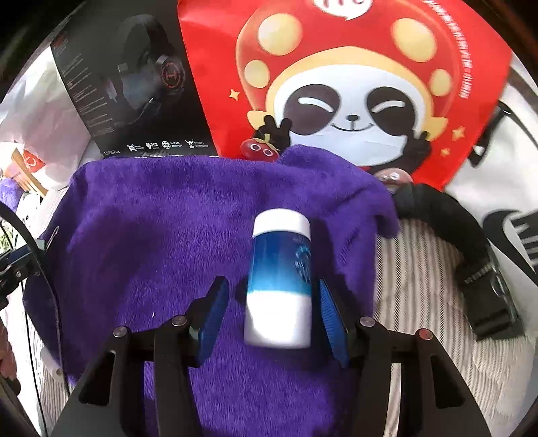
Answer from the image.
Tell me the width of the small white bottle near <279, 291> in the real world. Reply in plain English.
Around 1.3 in across.
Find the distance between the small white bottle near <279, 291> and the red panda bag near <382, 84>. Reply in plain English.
They're about 5.3 in apart.
